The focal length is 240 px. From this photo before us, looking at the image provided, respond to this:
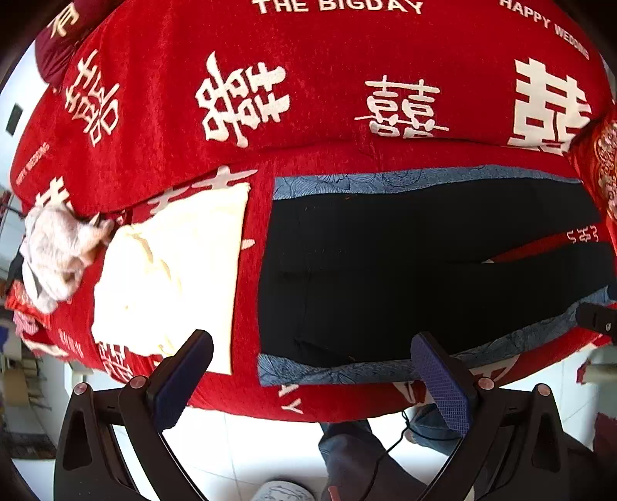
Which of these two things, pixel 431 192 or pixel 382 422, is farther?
pixel 382 422

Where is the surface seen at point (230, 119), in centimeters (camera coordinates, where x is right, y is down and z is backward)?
(-15.9, -28.1, -38.7)

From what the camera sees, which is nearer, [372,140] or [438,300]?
[438,300]

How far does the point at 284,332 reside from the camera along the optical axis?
0.320 meters

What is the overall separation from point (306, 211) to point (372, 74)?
306 mm

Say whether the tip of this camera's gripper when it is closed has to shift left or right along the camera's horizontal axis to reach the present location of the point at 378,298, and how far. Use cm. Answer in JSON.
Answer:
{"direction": "right", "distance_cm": 9.4}

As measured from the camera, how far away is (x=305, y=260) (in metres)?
0.363

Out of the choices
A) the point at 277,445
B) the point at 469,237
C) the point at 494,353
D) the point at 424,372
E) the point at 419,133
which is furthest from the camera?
the point at 277,445

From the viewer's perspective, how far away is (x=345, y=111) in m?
0.393

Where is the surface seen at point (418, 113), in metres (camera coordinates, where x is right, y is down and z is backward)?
(0.216, -0.296, -0.370)

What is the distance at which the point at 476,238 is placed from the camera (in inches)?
12.46

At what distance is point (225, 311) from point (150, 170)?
1.350ft

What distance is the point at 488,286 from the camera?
10.81 inches

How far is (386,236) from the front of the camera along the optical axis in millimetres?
360

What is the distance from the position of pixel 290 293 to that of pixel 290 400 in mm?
175

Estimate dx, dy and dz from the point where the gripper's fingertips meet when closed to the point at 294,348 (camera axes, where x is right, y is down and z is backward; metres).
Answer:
(-0.022, 0.084, -0.178)

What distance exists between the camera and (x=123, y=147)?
40.1 cm

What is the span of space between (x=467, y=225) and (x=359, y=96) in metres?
0.318

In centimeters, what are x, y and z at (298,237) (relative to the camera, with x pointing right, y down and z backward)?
(-2.0, -3.9, -38.3)

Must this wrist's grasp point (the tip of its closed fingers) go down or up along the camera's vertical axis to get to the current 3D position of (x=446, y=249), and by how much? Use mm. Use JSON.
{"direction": "up", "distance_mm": 53}

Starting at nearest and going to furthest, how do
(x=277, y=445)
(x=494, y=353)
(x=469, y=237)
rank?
(x=494, y=353) → (x=469, y=237) → (x=277, y=445)

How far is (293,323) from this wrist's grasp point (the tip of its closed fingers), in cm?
20.0

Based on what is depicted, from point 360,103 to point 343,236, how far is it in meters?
0.281

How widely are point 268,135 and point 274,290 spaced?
1.014ft

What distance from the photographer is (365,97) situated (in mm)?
382

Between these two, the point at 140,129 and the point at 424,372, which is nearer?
the point at 424,372

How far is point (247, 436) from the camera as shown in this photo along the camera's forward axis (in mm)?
716
